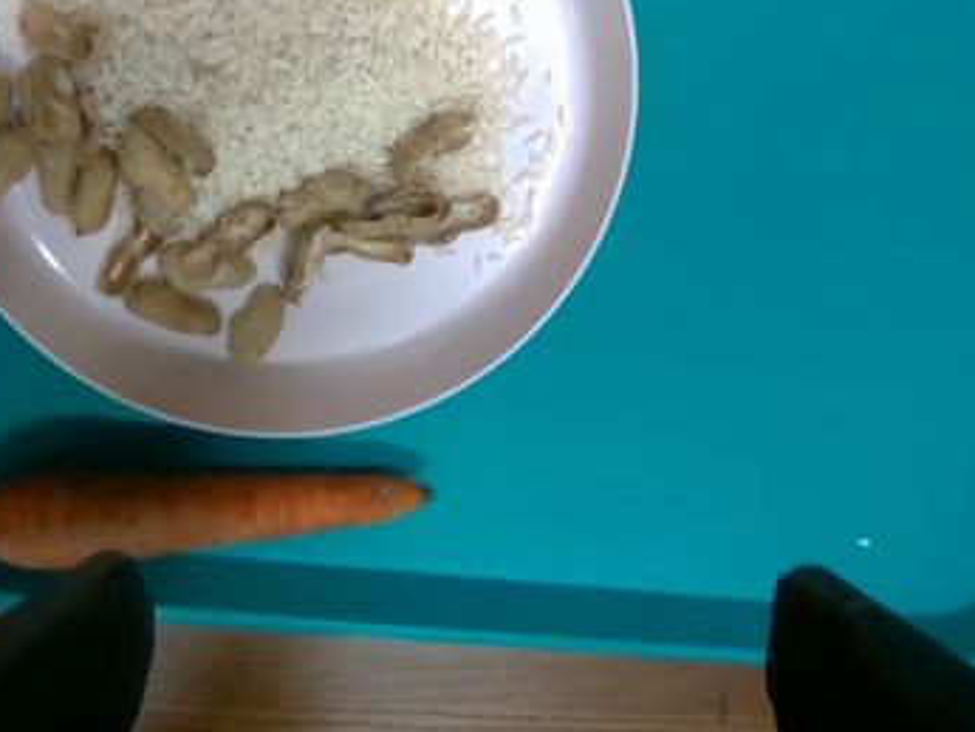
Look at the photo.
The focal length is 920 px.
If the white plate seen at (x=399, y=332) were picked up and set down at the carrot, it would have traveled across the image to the left.
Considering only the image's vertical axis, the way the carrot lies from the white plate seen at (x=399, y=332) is down.
